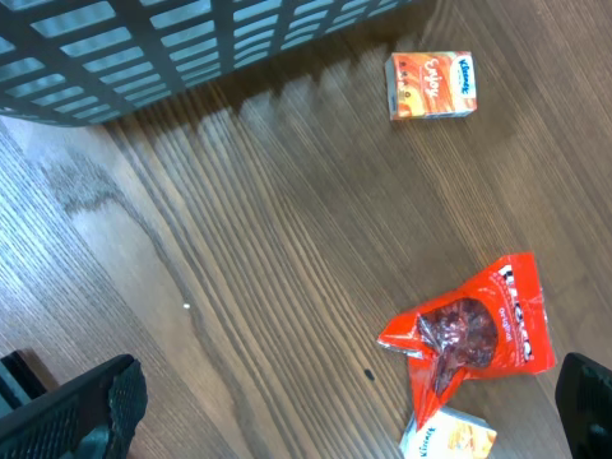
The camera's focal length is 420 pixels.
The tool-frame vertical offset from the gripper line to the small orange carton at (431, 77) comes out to 4 centimetres up.
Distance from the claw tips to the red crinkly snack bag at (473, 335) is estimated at 27 centimetres.
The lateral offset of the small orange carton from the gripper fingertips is 7 centimetres to the right.
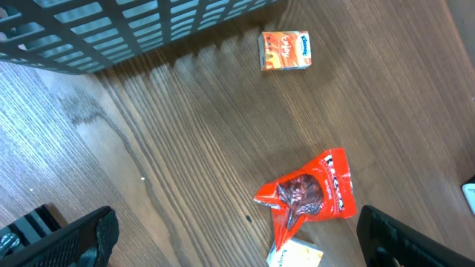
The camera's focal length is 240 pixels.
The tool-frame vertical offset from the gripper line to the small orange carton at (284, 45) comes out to 3 centimetres up.
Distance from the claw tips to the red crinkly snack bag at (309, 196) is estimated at 27 centimetres.
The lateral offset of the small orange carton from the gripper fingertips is 7 centimetres to the right.
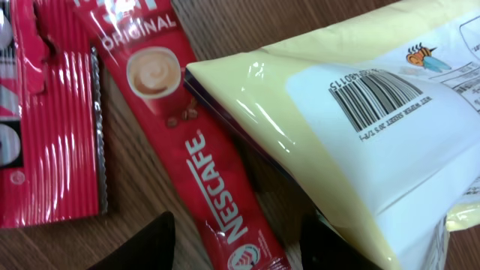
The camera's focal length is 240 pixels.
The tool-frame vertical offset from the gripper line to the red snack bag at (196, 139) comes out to 3 centimetres up.
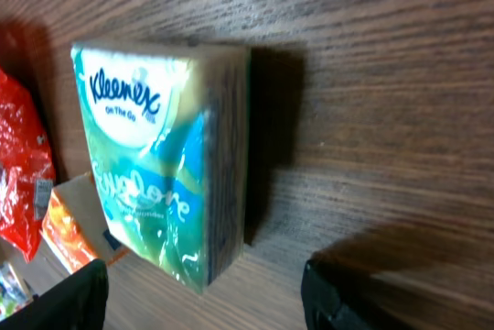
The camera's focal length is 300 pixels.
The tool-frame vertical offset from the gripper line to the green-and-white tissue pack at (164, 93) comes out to 6 centimetres up.
